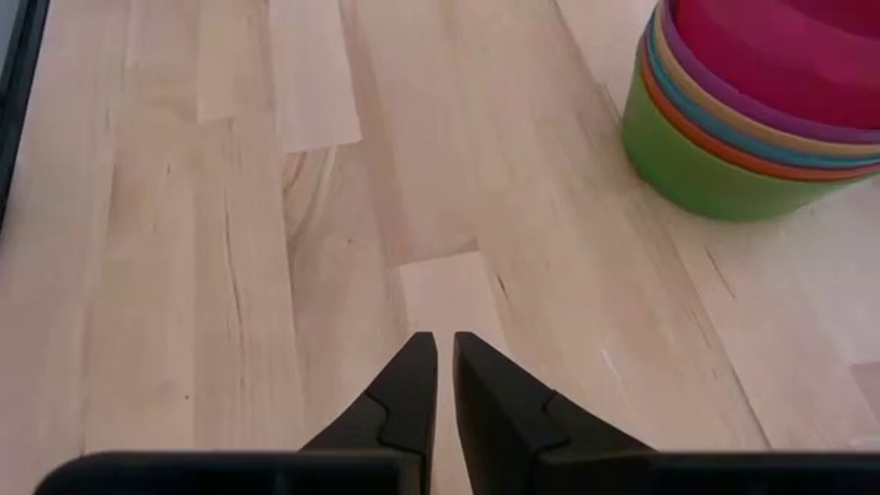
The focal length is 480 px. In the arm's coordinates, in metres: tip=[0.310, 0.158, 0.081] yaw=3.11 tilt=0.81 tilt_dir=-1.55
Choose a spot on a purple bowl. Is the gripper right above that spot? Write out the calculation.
Purple bowl: at (780, 120)
Where the gripper would land: (442, 415)
Offset right in the picture ≈ 0.124 m
Offset up in the picture ≈ 0.093 m
Picture right, in the arm's axes = (cos(yaw), sin(yaw)) = (cos(3.11), sin(3.11)) = (-1.000, 0.032)
Picture up, in the arm's axes = (-sin(yaw), cos(yaw)) = (-0.032, -1.000)
Move = offset right × picture right + offset up × picture up = 0.124 × (-1.000, 0.032) + 0.093 × (-0.032, -1.000) = (-0.127, -0.089) m
Goal = tip + move = (0.310, 0.158) + (-0.127, -0.089) = (0.183, 0.069) m
Distance to move = √((-0.127)² + (-0.089)²) = 0.155 m
Lined up (within 0.02 m)? 0.155 ≥ 0.02, so no
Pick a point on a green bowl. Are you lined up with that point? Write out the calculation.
Green bowl: at (724, 192)
Where the gripper would land: (442, 415)
Offset right in the picture ≈ 0.123 m
Offset up in the picture ≈ 0.089 m
Picture right, in the arm's axes = (cos(yaw), sin(yaw)) = (cos(3.11), sin(3.11)) = (-1.000, 0.032)
Picture up, in the arm's axes = (-sin(yaw), cos(yaw)) = (-0.032, -1.000)
Move = offset right × picture right + offset up × picture up = 0.123 × (-1.000, 0.032) + 0.089 × (-0.032, -1.000) = (-0.126, -0.085) m
Goal = tip + move = (0.310, 0.158) + (-0.126, -0.085) = (0.184, 0.073) m
Distance to move = √((-0.126)² + (-0.085)²) = 0.152 m
Lined up (within 0.02 m)? 0.152 ≥ 0.02, so no
